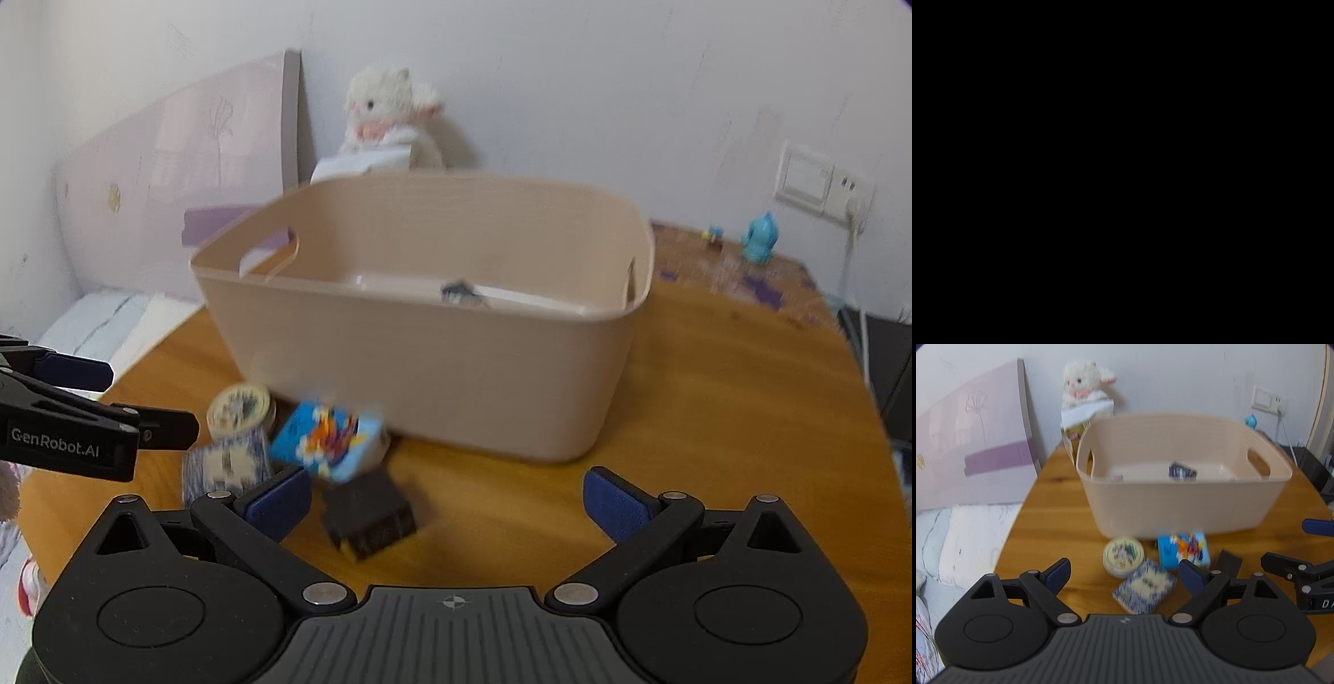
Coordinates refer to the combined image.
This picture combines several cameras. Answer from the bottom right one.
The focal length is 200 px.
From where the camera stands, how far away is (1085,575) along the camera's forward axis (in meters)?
0.25

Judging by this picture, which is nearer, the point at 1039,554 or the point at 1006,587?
the point at 1006,587

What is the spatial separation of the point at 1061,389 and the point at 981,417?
31.7cm

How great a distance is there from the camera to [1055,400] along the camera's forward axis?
552 millimetres

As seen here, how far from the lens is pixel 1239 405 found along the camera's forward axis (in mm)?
532

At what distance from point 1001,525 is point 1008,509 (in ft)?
0.27

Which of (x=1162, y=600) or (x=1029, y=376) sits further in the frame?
(x=1029, y=376)

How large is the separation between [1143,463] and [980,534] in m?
0.71

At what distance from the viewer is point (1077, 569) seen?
25.6 centimetres

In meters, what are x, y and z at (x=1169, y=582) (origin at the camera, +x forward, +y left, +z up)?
(0.212, -0.051, -0.078)

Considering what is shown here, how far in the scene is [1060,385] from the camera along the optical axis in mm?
514

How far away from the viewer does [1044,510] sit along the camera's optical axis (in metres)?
0.34

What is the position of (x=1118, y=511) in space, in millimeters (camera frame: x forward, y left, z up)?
(219, 8, 4)

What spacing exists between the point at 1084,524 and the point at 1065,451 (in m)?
0.27

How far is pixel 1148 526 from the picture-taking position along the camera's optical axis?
241 millimetres

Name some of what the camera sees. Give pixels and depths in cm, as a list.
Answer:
- dark flat box (1228, 562): 21.3 cm
- wooden table (1051, 511): 33.5 cm
- beige basket (1185, 500): 20.2 cm
- blue-and-white patterned box (1144, 589): 20.9 cm
- round tin (1123, 556): 24.2 cm
- small dark packet (1182, 471): 34.9 cm

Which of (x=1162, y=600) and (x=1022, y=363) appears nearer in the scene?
(x=1162, y=600)

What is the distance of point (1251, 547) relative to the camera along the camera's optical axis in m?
0.26
